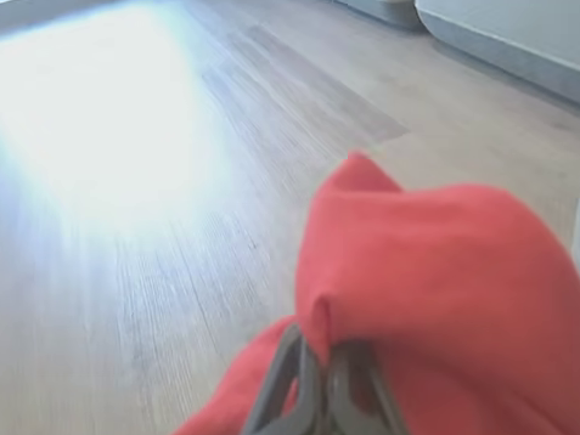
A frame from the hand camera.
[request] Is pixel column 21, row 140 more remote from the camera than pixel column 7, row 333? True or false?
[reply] true
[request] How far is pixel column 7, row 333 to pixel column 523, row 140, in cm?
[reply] 99
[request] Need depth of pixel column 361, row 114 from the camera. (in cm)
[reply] 141
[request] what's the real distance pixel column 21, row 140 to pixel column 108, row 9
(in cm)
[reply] 152
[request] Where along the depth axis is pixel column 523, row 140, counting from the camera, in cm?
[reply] 114
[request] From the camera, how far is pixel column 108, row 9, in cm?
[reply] 309
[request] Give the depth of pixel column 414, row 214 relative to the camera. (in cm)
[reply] 11
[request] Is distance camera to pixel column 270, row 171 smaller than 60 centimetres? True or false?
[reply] false
